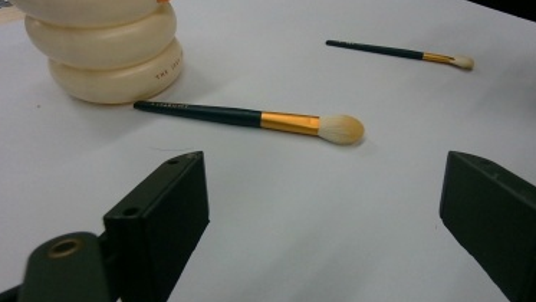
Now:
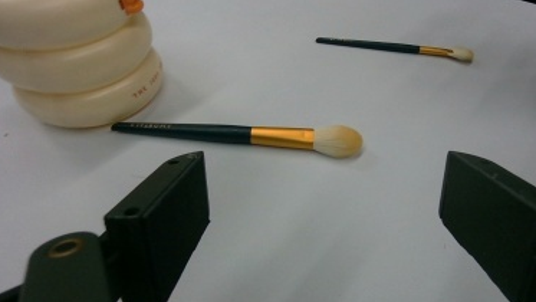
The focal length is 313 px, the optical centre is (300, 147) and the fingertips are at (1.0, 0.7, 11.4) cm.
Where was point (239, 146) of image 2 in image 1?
[249, 129]
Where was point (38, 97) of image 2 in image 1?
[71, 71]
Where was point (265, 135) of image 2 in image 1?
[274, 120]
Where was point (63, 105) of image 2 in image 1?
[93, 81]
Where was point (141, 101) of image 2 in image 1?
[162, 83]
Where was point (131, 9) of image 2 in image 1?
out of view
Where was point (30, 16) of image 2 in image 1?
out of view
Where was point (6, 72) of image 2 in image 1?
[45, 46]
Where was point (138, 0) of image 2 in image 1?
out of view
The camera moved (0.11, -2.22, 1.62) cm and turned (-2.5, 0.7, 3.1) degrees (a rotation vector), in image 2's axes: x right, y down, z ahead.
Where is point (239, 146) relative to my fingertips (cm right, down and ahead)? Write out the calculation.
Same point in image 1: (249, 129)
Lens distortion: small
With the camera's turn undone = (249, 129) rotated by (2.5, -0.7, -3.1) degrees = (244, 118)
Parallax in y = 118 - 146 = -28 px
Pixels from centre = 118 - 147 = -29 px
Depth = (focal length × move down - pixels from centre × move ahead) / parallax = (313 × (-2.22) - (-29) × 1.62) / (-28) = (-694.86 - (-46.98)) / (-28) = -647.88 / (-28) = 23.1 cm
Right of the camera = (x - centre x) × depth / focal length = (239 - 300) × 23.1 / 313 = -4.5 cm
Down from the camera = (y - centre y) × depth / focal length = (146 - 147) × 23.1 / 313 = -0.1 cm
Offset = (right, down, depth) - fingertips = (-4.5, -0.1, 23.1) - (1.0, 0.7, 11.4) = (-5.5, -0.8, 11.7) cm
Between the fingers? no
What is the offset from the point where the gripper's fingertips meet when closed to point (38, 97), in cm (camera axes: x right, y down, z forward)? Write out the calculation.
Same point in image 1: (71, 71)
Lens distortion: small
With the camera's turn undone = (71, 71) rotated by (2.5, -0.7, -3.1) degrees = (58, 69)
Parallax in y = 69 - 97 = -28 px
Pixels from centre = 69 - 147 = -78 px
Depth = (focal length × move down - pixels from centre × move ahead) / parallax = (313 × (-2.22) - (-78) × 1.62) / (-28) = (-694.86 - (-126.36)) / (-28) = -568.5 / (-28) = 20.3 cm
Right of the camera ≈ -17.2 cm
Down from the camera ≈ -3.3 cm
Offset = (right, down, depth) - fingertips = (-17.2, -3.3, 20.3) - (1.0, 0.7, 11.4) = (-18.2, -4.0, 8.9) cm
Between the fingers? no
